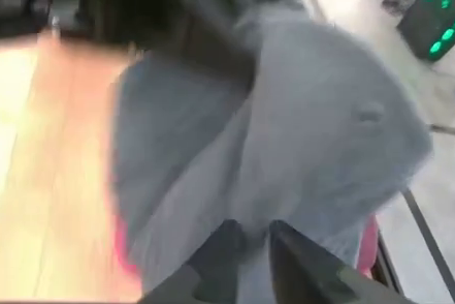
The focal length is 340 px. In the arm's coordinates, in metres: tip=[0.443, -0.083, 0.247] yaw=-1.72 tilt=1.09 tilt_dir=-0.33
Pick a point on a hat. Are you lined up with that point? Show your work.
Hat: at (250, 208)
Where the gripper would land, going straight down: (248, 246)
Offset right in the image: about -0.001 m
Offset up in the image: about 0.012 m
Image right, in the arm's axes = (cos(yaw), sin(yaw)) = (cos(-1.72), sin(-1.72)) = (-0.149, -0.989)
Image up, in the arm's axes = (-sin(yaw), cos(yaw)) = (0.989, -0.149)
Move = offset right * image right + offset up * image up = -0.001 * (-0.149, -0.989) + 0.012 * (0.989, -0.149) = (0.012, -0.001) m
Target = tip + move = (0.443, -0.083) + (0.012, -0.001) = (0.455, -0.084) m
Distance to move = sqrt(0.012^2 + (-0.001)^2) = 0.012 m
Lined up (within 0.02 m)? 0.012 < 0.02, so yes
